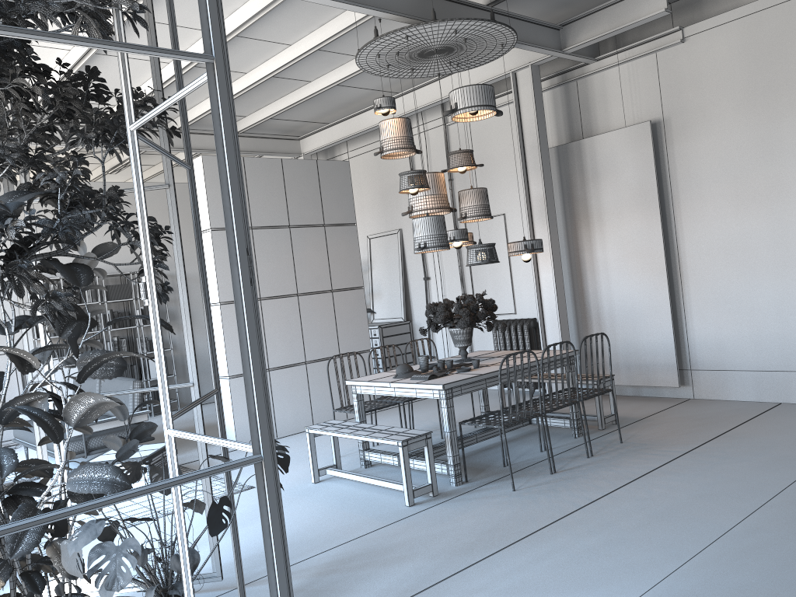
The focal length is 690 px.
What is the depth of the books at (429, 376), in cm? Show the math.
Endpoints: (410, 379), (448, 372)
True size ≈ 31.9 cm
Size in the image = sqrt((448 - 410)^2 + (379 - 372)^2) = 39 px
Depth = focal length * true size / size in the image = 690 * 31.9 / 39 = 564.4 cm
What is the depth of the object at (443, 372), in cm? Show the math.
Endpoints: (428, 371), (464, 371)
True size ≈ 30.7 cm
Size in the image = 464 - 428 = 36 px
Depth = focal length * true size / size in the image = 690 * 30.7 / 36 = 588.4 cm
